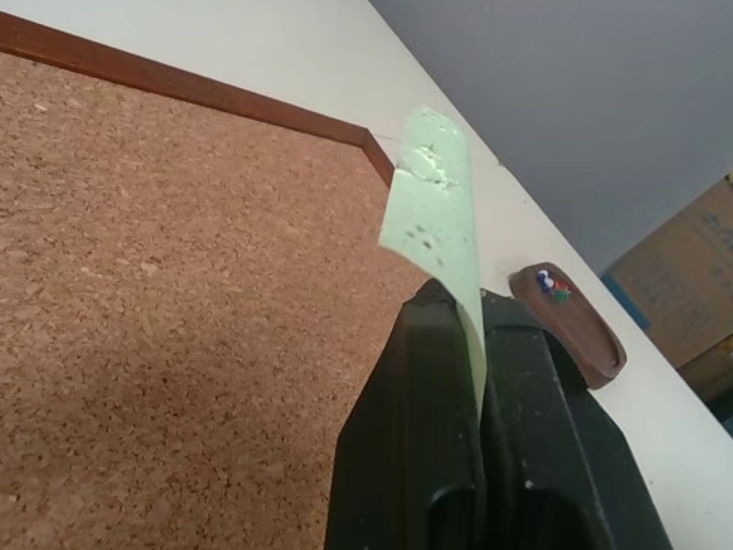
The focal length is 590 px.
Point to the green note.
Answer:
(436, 199)

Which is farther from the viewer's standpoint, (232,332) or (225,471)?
(232,332)

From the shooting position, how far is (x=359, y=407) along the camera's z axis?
0.235ft

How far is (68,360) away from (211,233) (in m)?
0.069

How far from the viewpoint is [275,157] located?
0.249m

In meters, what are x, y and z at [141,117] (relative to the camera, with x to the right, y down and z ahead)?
(-0.076, -0.054, 0.203)

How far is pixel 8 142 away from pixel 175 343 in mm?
68

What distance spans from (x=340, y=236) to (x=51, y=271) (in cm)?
12.0

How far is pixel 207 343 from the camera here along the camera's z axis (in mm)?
157

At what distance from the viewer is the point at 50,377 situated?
0.123m

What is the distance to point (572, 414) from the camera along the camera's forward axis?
0.208ft

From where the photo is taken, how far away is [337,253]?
0.758 ft

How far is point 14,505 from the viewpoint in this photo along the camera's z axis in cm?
10.5

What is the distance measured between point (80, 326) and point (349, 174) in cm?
17.5

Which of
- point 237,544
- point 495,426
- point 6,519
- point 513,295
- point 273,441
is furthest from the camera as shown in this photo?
point 513,295

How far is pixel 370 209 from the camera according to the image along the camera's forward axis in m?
0.278

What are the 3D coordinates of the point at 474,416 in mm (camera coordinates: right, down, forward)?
(12, 15, 64)

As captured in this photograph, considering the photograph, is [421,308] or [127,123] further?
[127,123]
